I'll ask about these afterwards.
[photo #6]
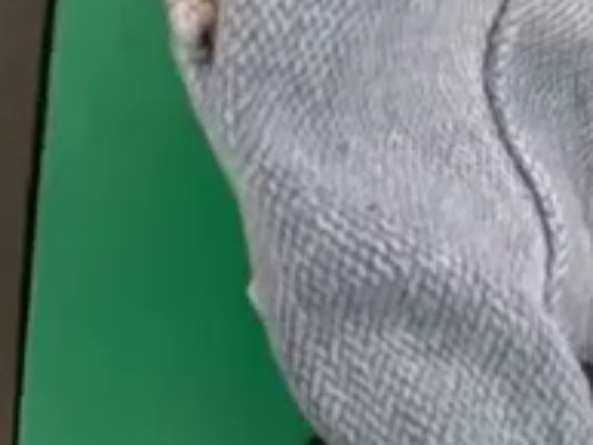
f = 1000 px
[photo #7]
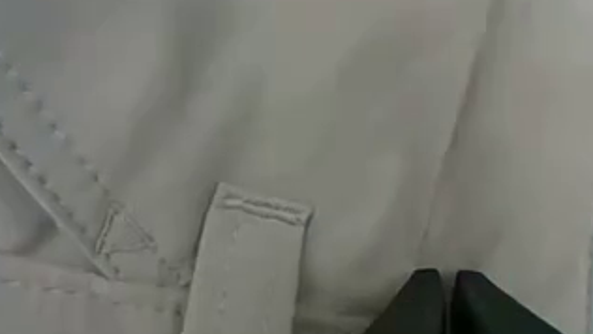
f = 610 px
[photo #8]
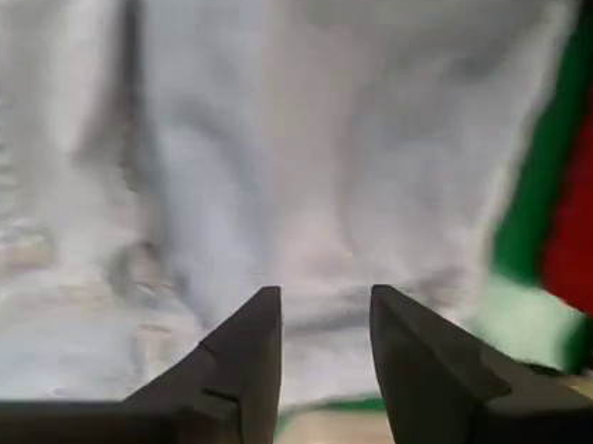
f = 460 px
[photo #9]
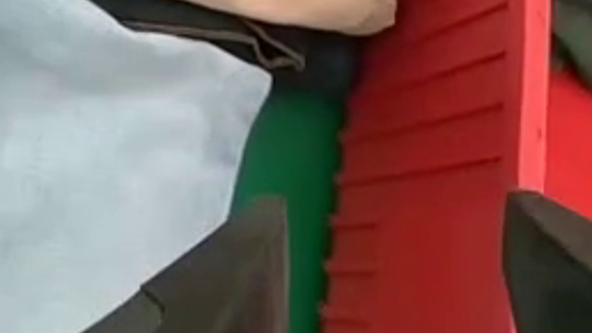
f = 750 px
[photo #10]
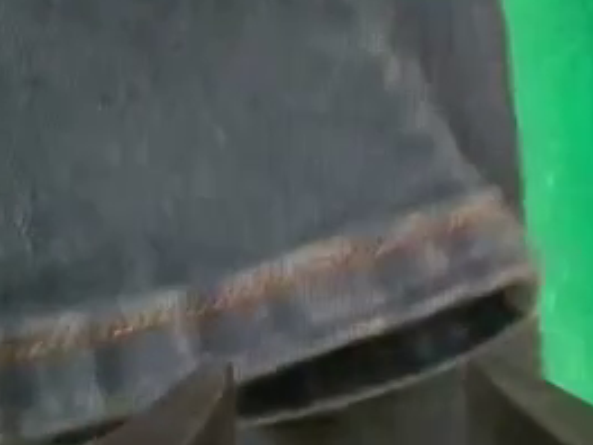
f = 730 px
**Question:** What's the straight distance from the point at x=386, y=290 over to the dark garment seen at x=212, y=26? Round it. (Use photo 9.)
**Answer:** 0.20 metres

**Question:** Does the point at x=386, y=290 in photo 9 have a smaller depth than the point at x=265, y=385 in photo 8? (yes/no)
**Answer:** no

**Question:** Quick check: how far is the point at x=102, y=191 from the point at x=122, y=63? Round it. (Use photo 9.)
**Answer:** 0.08 metres

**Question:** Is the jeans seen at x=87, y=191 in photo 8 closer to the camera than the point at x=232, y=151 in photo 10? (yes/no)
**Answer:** no

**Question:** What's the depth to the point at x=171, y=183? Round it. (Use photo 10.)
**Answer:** 0.16 metres

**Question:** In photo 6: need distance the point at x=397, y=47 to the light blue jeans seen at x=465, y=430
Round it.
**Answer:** 0.03 metres

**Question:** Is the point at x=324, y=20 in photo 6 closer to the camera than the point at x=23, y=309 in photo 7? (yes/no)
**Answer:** yes

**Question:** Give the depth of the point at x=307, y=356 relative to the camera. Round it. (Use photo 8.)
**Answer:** 0.25 metres

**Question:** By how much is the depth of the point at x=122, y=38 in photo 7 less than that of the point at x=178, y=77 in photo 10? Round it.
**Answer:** 0.06 metres

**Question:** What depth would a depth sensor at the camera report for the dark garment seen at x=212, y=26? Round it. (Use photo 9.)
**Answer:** 0.47 metres

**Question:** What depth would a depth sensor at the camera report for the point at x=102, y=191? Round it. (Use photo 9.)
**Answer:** 0.43 metres

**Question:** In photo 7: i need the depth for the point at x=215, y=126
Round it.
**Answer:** 0.11 metres

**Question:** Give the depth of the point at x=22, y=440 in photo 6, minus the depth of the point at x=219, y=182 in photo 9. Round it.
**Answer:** -0.33 metres

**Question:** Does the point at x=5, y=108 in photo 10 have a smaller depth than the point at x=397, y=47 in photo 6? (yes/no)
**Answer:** no

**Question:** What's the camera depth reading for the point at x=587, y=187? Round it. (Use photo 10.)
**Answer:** 0.18 metres

